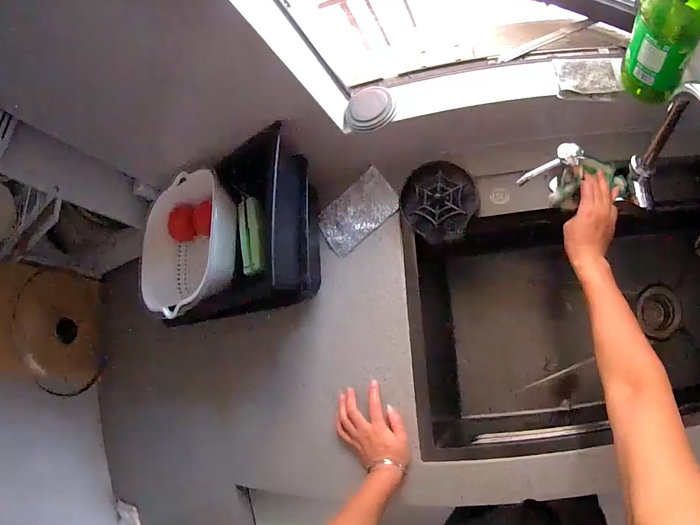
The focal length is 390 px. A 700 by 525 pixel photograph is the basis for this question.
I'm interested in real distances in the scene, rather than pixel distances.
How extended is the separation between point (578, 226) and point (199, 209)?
0.591 m

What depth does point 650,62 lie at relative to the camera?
12.33 inches

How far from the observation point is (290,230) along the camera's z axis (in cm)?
56.5

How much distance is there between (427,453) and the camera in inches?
20.67

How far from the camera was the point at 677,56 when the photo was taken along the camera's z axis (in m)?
0.279

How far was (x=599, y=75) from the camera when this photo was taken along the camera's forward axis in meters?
0.412

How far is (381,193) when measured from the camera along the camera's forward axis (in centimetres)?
63.8

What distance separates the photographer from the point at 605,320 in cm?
37.4

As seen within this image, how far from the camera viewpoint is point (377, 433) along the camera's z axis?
535mm

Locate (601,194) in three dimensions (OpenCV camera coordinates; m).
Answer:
(0.354, -0.104, 0.460)

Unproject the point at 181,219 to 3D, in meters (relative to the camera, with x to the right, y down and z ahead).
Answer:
(-0.305, -0.076, 0.638)

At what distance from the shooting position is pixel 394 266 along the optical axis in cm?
60.4

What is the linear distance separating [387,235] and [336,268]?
0.332ft

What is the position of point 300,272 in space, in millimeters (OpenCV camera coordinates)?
(-73, 13, 556)
